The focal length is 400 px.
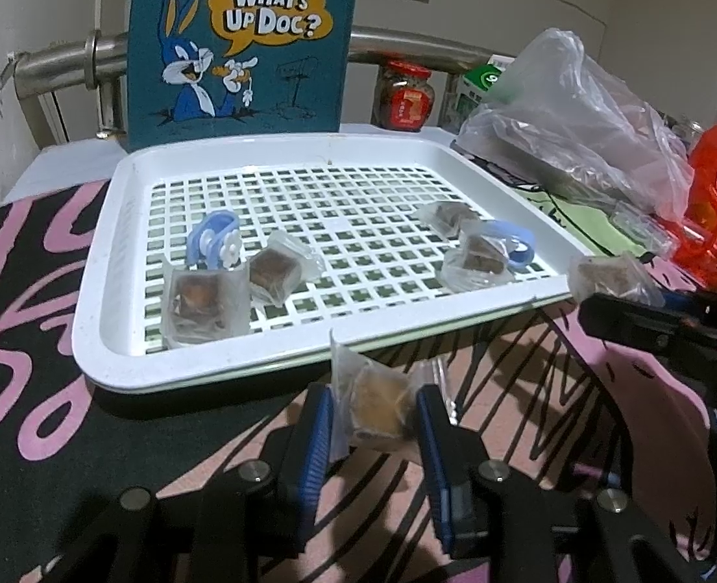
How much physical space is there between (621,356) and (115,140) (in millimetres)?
573

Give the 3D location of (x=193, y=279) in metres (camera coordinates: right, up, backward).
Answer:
(-0.075, 0.005, -0.169)

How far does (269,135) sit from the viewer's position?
0.34 m

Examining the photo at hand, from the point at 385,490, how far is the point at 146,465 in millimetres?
99

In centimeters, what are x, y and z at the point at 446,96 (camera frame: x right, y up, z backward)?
(14.2, 32.2, -59.1)

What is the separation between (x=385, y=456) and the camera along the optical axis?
15.8cm

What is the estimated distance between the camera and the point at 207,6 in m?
0.33

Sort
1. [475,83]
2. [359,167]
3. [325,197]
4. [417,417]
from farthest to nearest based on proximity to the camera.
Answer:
[475,83] → [359,167] → [325,197] → [417,417]

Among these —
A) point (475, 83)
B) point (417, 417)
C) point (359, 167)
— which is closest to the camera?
point (417, 417)

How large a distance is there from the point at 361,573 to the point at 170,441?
0.306 feet

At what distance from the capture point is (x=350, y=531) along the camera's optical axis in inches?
5.13

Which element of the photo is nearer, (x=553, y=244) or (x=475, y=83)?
(x=553, y=244)

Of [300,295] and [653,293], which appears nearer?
[653,293]

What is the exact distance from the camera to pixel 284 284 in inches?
7.99

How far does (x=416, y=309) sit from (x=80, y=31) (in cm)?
90.0

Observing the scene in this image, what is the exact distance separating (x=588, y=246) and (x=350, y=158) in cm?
25.0

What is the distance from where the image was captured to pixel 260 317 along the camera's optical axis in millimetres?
196

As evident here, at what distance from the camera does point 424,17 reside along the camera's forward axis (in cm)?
147.4

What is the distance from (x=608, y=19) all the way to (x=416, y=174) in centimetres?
257.5

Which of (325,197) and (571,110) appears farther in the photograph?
(571,110)

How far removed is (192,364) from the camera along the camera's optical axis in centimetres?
13.8

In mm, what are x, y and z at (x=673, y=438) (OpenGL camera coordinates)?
(187, -88, -171)

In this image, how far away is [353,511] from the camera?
137mm
